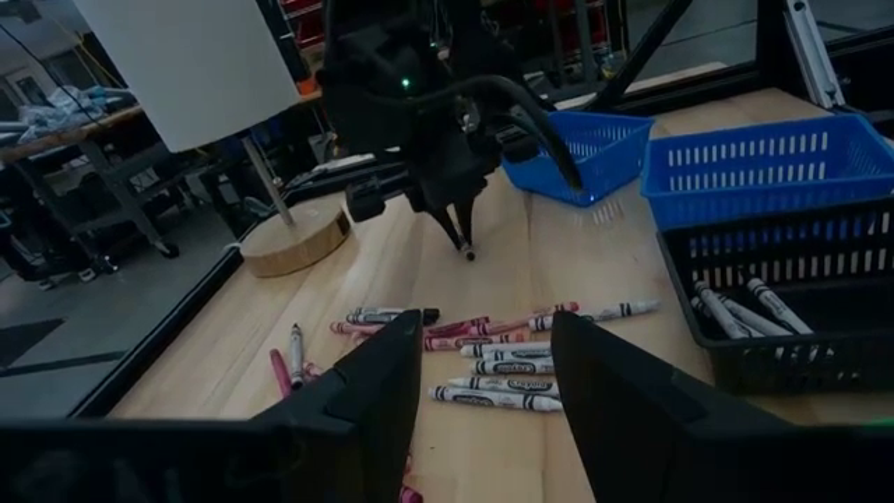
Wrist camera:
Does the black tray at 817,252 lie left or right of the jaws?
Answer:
Right.
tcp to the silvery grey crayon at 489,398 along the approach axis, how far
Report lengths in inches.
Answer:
6 in.
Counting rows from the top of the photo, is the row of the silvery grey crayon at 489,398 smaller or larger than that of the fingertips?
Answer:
Larger.
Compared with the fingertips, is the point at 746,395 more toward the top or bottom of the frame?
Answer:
Bottom.
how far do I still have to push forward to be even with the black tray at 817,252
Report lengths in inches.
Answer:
7 in.
